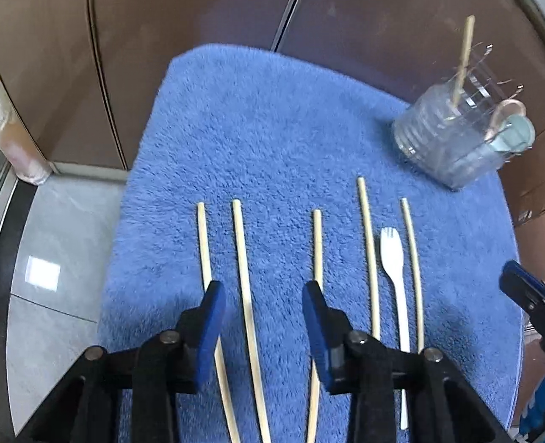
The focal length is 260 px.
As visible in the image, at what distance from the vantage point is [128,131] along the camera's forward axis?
1.382 ft

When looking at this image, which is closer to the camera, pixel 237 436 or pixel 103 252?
pixel 237 436

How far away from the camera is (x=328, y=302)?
7.31 inches

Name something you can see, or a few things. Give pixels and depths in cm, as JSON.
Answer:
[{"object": "chopsticks", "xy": [249, 314], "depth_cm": 16.5}, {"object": "blue mat", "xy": [268, 144], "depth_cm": 22.3}]

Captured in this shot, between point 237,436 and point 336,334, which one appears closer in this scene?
point 336,334

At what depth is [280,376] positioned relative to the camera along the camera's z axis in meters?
0.156

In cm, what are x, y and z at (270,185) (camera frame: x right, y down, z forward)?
(-0.1, -2.9, 20.8)

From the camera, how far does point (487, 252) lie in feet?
0.907

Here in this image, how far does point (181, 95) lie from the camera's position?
0.712ft

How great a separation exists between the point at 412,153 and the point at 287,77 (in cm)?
16.7

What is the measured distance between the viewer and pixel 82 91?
0.310 metres

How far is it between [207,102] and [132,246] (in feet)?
0.483

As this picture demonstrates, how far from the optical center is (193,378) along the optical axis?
65 mm

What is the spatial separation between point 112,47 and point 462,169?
0.485m

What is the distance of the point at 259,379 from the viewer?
15.0 cm

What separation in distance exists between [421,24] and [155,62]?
1.179 feet

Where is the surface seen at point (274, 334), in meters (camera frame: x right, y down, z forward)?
(0.002, 0.077, 0.166)

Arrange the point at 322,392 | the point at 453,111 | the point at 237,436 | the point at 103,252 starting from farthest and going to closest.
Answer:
1. the point at 103,252
2. the point at 453,111
3. the point at 322,392
4. the point at 237,436
